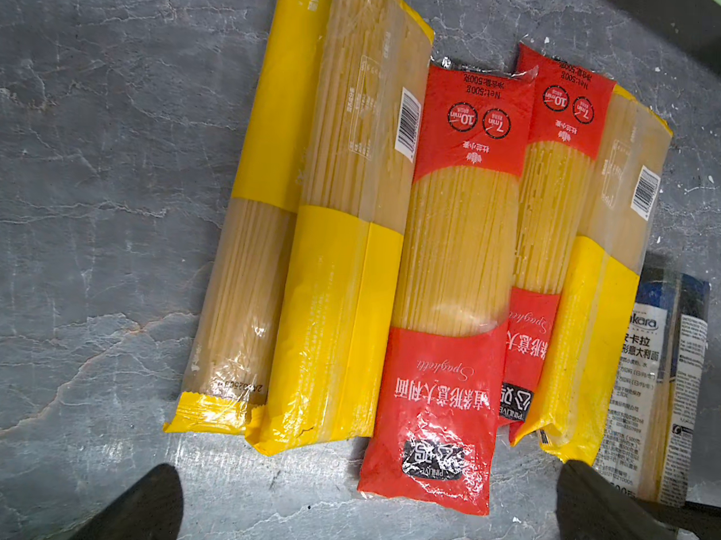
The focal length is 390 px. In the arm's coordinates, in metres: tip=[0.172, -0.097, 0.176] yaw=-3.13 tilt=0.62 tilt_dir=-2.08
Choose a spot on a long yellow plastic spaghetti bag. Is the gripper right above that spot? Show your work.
Long yellow plastic spaghetti bag: at (227, 371)
Where the gripper would land: (297, 389)
Error right in the image ≈ -0.036 m
Error up in the image ≈ 0.007 m
Image right, in the arm's axes = (cos(yaw), sin(yaw)) = (cos(-3.13), sin(-3.13)) = (-1.000, -0.012)
Image up, in the arm's axes = (-sin(yaw), cos(yaw)) = (0.012, -1.000)
Move = error right × image right + error up × image up = -0.036 × (-1.000, -0.012) + 0.007 × (0.012, -1.000) = (0.036, -0.007) m
Target = tip + move = (0.172, -0.097) + (0.036, -0.007) = (0.208, -0.104) m
Length of the move = √(0.036² + (-0.007)²) = 0.037 m
Lined up (within 0.02 m)? 0.037 ≥ 0.02, so no
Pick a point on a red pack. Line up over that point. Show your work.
Red pack: at (430, 450)
Where the gripper would land: (297, 389)
Error right in the image ≈ 0.085 m
Error up in the image ≈ -0.045 m
Image right, in the arm's axes = (cos(yaw), sin(yaw)) = (cos(-3.13), sin(-3.13)) = (-1.000, -0.012)
Image up, in the arm's axes = (-sin(yaw), cos(yaw)) = (0.012, -1.000)
Move = error right × image right + error up × image up = 0.085 × (-1.000, -0.012) + (-0.045) × (0.012, -1.000) = (-0.086, 0.044) m
Target = tip + move = (0.172, -0.097) + (-0.086, 0.044) = (0.086, -0.053) m
Length of the move = √((-0.086)² + 0.044²) = 0.097 m
Lined up to begin with (within 0.02 m)? 0.097 ≥ 0.02, so no
